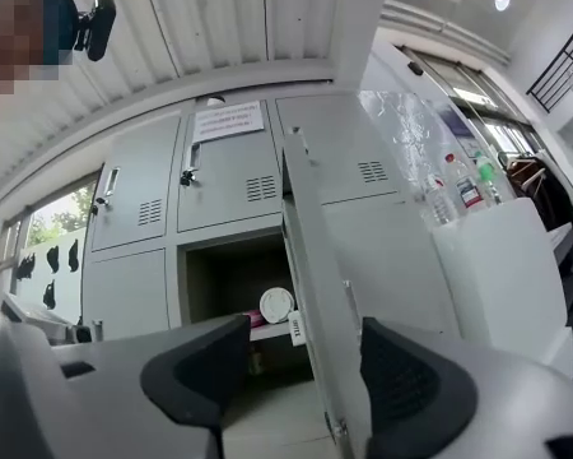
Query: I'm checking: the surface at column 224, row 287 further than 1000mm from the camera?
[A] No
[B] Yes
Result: [A] No
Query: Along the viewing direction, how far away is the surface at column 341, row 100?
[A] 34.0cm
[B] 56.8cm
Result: [B] 56.8cm
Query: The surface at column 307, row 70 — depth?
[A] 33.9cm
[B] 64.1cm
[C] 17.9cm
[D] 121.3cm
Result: [D] 121.3cm
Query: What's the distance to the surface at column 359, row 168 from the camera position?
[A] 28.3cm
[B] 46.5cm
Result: [B] 46.5cm
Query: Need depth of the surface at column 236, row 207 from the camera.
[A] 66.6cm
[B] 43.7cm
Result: [B] 43.7cm
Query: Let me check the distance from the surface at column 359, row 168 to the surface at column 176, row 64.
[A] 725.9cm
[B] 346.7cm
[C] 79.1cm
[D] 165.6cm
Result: [D] 165.6cm
